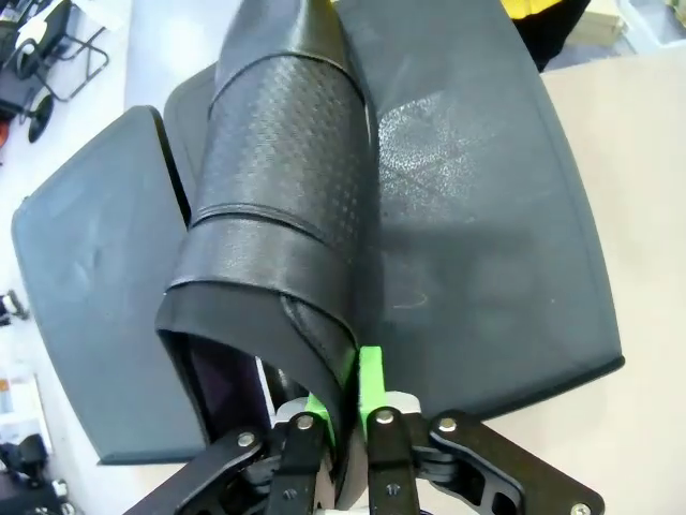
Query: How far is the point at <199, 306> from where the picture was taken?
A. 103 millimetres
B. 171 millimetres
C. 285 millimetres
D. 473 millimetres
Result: A
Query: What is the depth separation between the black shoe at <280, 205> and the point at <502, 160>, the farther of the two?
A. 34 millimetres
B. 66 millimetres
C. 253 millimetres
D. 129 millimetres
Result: B
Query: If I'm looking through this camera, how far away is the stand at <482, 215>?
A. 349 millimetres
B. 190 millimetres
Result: B
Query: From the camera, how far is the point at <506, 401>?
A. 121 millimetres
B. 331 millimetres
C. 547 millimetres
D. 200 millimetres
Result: D
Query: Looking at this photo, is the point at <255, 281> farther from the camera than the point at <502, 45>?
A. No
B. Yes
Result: A
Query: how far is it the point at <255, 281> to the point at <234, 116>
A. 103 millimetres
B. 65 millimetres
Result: B
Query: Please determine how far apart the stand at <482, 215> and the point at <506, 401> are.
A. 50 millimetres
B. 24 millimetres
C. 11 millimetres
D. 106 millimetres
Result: D
